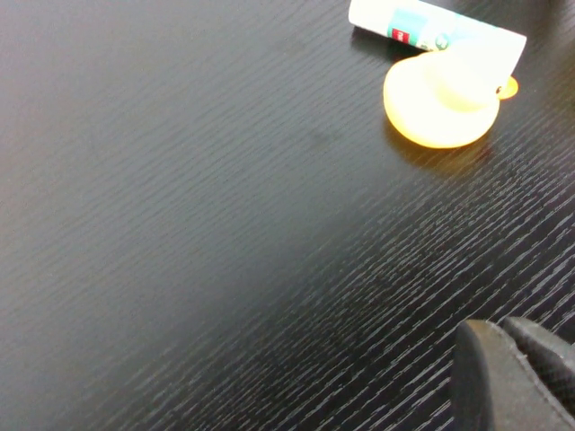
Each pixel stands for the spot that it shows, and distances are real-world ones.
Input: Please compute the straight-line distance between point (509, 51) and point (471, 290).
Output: The distance is about 10.4 cm.
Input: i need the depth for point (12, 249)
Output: Looks like 25.0 cm.
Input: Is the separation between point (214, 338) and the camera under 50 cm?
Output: Yes.
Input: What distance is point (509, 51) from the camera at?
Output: Approximately 23.4 cm.
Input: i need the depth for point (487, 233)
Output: It's 22.0 cm away.
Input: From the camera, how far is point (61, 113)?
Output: Approximately 28.0 cm.
